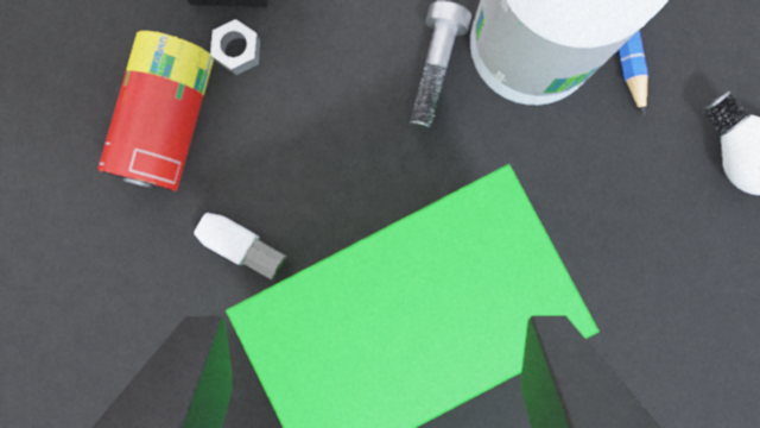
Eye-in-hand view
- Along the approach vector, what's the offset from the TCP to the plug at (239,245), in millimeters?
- Only counting the approach direction, the plug at (239,245) is forward of the fingertip plane by 154 mm.
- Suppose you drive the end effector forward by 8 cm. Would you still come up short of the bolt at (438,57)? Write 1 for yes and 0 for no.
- 1
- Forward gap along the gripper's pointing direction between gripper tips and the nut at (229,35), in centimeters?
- Counting only the direction the gripper points, the nut at (229,35) is ahead of the jaw tips by 20.8 cm.
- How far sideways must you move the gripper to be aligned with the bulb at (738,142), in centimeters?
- I need to move sideways to line up with the bulb at (738,142), and the move is 15.1 cm to the right.
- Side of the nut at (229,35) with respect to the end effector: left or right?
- Horizontally, the nut at (229,35) is offset from the gripper to the left.
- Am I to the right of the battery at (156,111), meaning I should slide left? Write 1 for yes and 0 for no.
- 1
